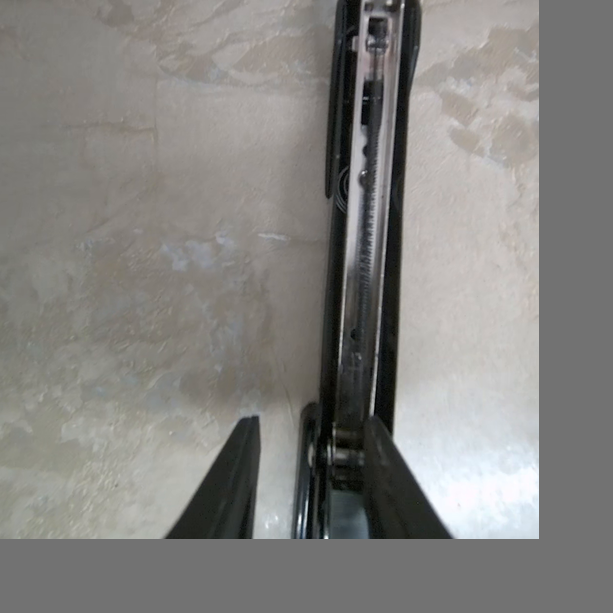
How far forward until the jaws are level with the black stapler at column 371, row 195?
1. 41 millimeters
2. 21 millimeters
1.
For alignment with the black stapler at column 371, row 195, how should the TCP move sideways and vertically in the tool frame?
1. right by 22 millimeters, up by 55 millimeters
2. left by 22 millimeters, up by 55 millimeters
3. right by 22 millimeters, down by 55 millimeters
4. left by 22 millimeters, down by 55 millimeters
1.
